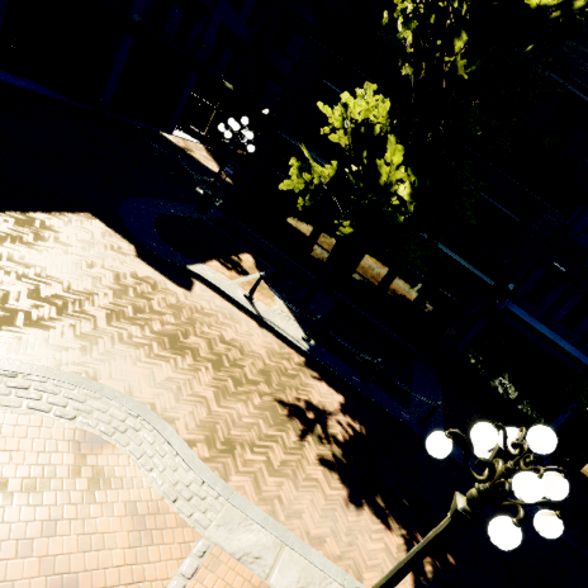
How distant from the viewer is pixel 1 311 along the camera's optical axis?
22.2 feet

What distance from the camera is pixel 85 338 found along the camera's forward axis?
7158 mm

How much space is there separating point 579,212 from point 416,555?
14.4 meters

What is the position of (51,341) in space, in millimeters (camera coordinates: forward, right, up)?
(6721, -3741, -784)

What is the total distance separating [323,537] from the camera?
5908 mm

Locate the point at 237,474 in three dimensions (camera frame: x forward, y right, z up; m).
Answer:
(6.18, -0.87, -2.83)

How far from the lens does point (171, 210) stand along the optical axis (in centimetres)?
1459

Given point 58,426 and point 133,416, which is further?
point 133,416

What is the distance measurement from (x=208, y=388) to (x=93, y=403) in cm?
208

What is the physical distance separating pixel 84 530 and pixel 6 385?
91.2 inches

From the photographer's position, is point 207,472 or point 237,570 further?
point 207,472

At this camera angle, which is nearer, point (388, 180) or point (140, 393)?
point (140, 393)

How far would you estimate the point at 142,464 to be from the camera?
5466 millimetres

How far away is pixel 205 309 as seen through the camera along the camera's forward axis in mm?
10152

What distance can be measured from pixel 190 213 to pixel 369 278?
707 centimetres

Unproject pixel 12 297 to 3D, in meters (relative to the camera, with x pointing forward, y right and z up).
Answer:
(7.16, -4.53, -0.11)

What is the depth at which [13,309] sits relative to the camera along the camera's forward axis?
6.92 metres

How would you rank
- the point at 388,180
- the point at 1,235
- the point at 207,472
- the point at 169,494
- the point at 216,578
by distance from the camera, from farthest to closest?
the point at 388,180, the point at 1,235, the point at 207,472, the point at 169,494, the point at 216,578

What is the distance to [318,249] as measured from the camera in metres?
16.8

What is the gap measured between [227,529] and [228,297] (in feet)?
22.4

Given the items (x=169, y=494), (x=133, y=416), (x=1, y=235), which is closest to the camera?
(x=169, y=494)

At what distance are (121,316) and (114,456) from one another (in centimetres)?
339

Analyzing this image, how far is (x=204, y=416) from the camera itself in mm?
6945
